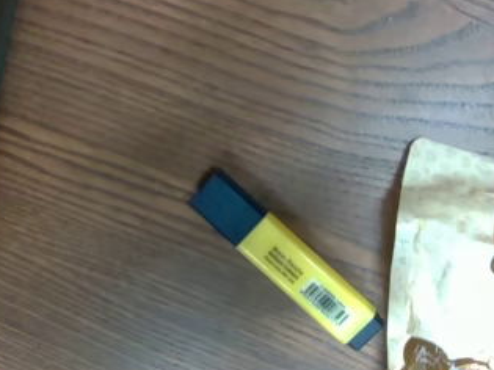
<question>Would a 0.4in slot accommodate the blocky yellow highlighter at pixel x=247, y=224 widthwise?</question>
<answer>No.</answer>
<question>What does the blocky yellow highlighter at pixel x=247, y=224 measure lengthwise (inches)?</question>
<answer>4.5</answer>
